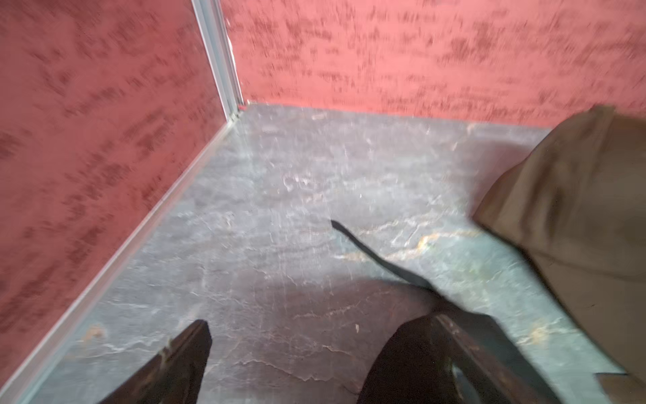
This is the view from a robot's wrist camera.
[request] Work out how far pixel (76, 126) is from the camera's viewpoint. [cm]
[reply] 23.6 centimetres from the camera.
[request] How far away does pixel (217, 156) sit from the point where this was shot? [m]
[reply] It's roughly 0.353 metres from the lens.
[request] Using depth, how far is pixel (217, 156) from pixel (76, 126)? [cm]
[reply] Approximately 15.0 centimetres.
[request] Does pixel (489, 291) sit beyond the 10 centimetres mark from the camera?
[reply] Yes
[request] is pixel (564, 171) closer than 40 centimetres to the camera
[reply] Yes
